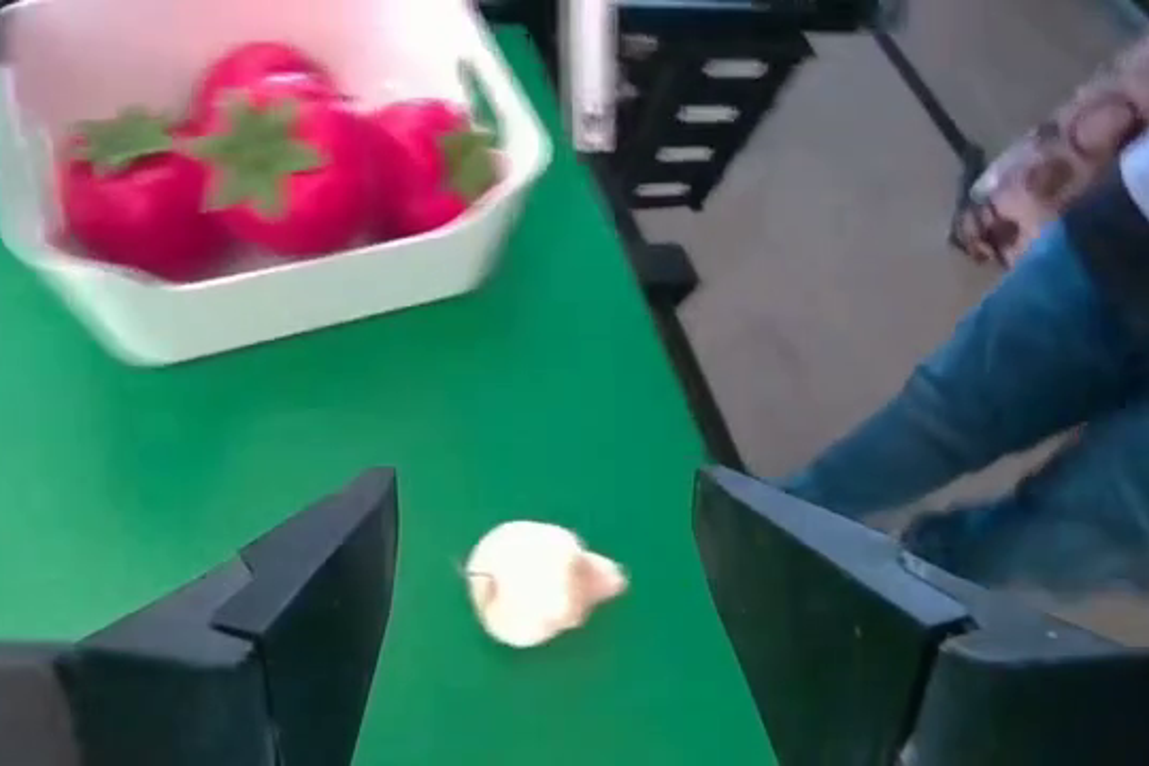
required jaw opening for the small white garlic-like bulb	4.7 cm
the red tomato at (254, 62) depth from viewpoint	30.5 cm
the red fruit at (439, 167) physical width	5.1 cm
